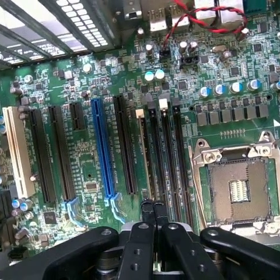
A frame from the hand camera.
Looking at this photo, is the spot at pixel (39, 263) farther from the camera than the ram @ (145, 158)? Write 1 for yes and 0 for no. 0
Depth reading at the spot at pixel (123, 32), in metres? 0.204
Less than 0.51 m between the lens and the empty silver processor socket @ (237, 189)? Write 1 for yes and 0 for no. 1
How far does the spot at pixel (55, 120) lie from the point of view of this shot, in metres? 0.207
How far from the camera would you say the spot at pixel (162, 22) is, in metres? 0.188
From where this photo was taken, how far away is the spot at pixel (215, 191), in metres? 0.209
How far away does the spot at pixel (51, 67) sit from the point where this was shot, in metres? 0.214
